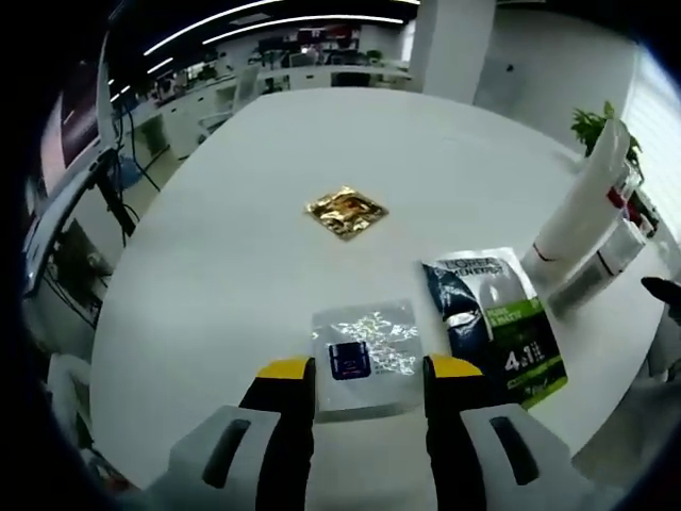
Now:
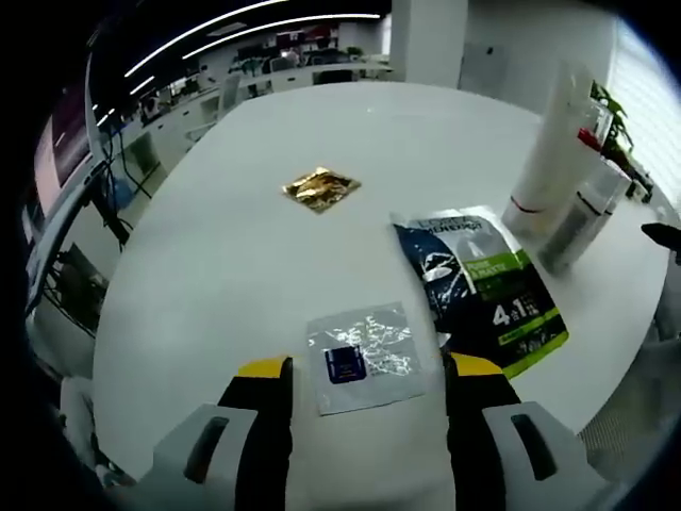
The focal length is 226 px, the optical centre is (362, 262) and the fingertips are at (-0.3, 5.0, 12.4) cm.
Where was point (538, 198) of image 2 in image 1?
[560, 249]
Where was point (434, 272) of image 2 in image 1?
[458, 317]
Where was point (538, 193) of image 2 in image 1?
[560, 244]
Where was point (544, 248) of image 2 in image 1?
[556, 295]
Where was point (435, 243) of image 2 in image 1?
[460, 286]
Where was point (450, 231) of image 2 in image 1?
[474, 274]
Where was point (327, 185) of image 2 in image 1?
[353, 210]
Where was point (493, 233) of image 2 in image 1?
[512, 278]
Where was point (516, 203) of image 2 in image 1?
[538, 252]
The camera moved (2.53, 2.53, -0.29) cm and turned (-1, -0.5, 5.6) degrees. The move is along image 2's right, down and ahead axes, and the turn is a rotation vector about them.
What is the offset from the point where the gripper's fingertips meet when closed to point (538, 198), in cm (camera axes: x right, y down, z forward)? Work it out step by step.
Same point in image 1: (560, 249)
Lens distortion: too large to triangulate
Estimated depth ~ 15.4 cm
Right of the camera ~ 16.2 cm
Down from the camera ~ -5.9 cm
From the fingertips = (right, down, depth) - fingertips = (16.2, -5.9, 15.4) - (-0.3, 5.0, 12.4) = (16.5, -10.9, 3.0) cm
Between the fingers? no
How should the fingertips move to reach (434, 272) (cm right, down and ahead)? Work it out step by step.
Same point in image 1: (458, 317)
Lens distortion: too large to triangulate
Estimated depth ~ 16.2 cm
Right of the camera ~ 5.4 cm
Down from the camera ~ 0.7 cm
From the fingertips = (right, down, depth) - fingertips = (5.4, 0.7, 16.2) - (-0.3, 5.0, 12.4) = (5.7, -4.3, 3.8) cm
Between the fingers? no
